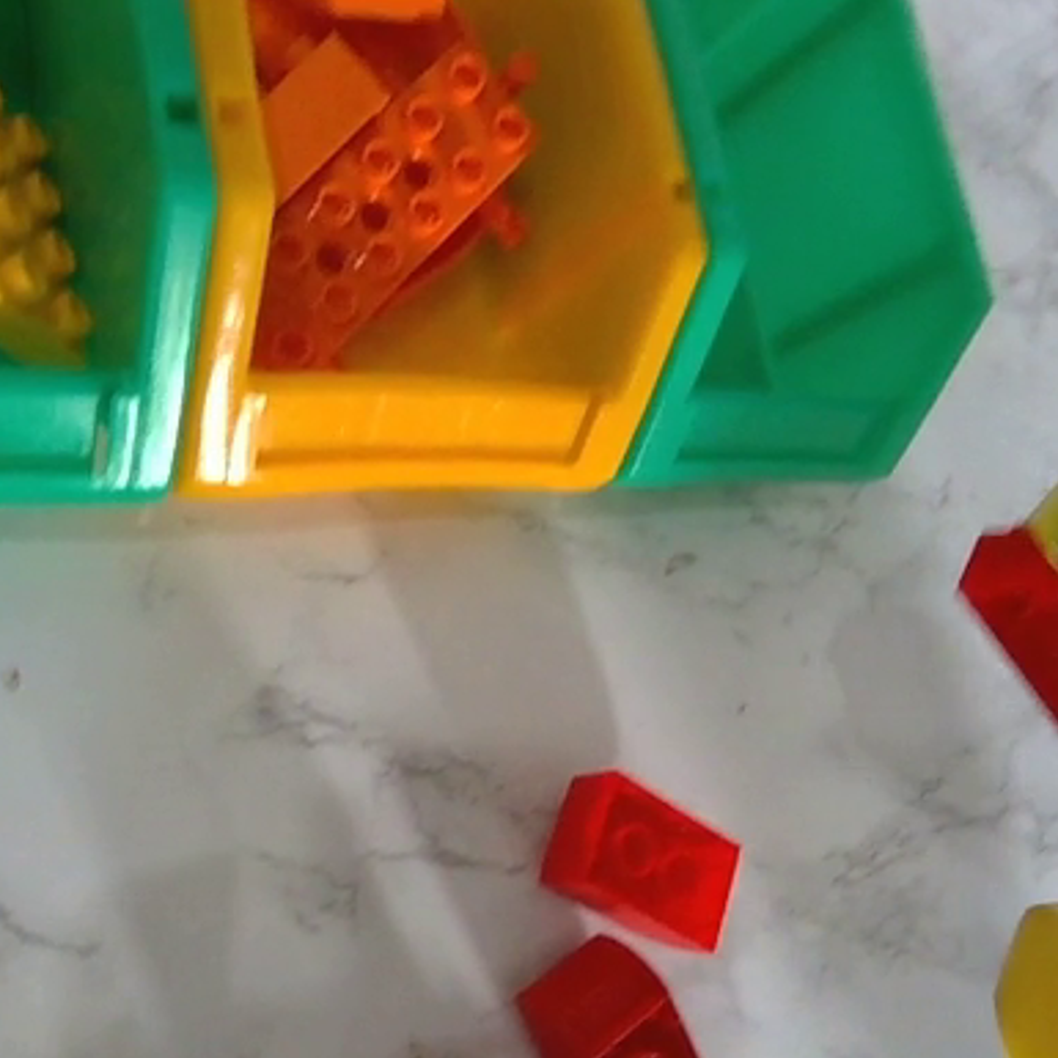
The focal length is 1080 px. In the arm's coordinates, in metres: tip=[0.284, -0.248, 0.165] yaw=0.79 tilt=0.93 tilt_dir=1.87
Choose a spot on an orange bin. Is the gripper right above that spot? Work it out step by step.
Orange bin: at (402, 441)
Going straight down, the gripper lands at: (60, 924)
Error right in the image ≈ 0.056 m
Error up in the image ≈ 0.109 m
Image right, in the arm's axes = (cos(yaw), sin(yaw)) = (cos(0.79), sin(0.79)) = (0.704, 0.710)
Image up, in the arm's axes = (-sin(yaw), cos(yaw)) = (-0.710, 0.704)
Move = error right * image right + error up * image up = 0.056 * (0.704, 0.710) + 0.109 * (-0.710, 0.704) = (-0.038, 0.116) m
Goal = tip + move = (0.284, -0.248) + (-0.038, 0.116) = (0.246, -0.132) m
Length of the move = sqrt((-0.038)^2 + 0.116^2) = 0.122 m
Lined up (within 0.02 m)? 0.122 >= 0.02, so no
